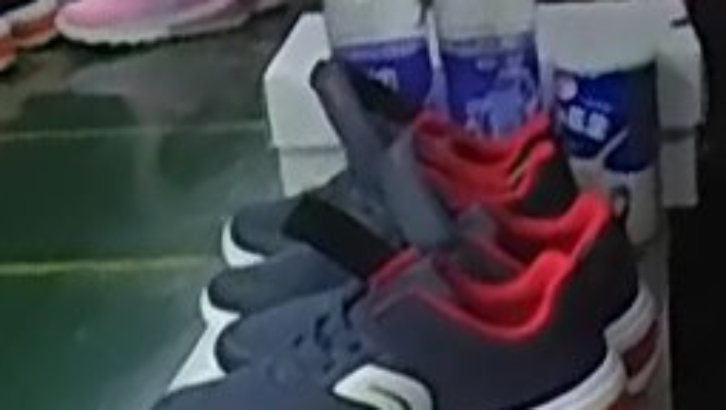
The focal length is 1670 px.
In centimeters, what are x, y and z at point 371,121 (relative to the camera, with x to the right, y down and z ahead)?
(0.5, -4.5, 89.6)

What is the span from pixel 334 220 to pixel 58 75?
1281mm

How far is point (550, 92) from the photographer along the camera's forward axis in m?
1.035

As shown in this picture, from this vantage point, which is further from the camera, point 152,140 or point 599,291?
point 152,140

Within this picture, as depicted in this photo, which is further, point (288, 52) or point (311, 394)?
point (288, 52)

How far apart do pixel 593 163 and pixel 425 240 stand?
0.233 metres

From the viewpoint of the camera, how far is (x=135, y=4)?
1.888 meters

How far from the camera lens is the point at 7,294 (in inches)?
45.08

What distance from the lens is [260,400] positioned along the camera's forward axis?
0.764 m

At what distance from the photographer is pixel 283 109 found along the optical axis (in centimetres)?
111.0

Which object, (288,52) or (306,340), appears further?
(288,52)

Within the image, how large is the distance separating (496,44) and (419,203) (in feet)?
0.749

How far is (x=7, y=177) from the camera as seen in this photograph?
69.79 inches

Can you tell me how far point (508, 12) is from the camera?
3.323 ft

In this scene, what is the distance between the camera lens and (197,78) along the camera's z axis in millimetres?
1883

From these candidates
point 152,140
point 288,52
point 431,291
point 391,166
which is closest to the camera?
point 431,291

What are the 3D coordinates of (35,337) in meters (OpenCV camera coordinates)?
(-0.218, 0.089, 1.147)

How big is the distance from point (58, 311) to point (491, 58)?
1.127ft

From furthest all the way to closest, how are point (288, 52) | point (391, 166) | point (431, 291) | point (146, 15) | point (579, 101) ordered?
1. point (146, 15)
2. point (288, 52)
3. point (579, 101)
4. point (391, 166)
5. point (431, 291)

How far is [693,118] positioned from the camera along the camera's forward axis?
1.094 meters

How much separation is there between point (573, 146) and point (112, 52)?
0.981m

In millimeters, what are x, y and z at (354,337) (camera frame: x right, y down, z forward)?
(-4, 58, 738)

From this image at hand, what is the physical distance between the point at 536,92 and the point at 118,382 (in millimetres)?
339
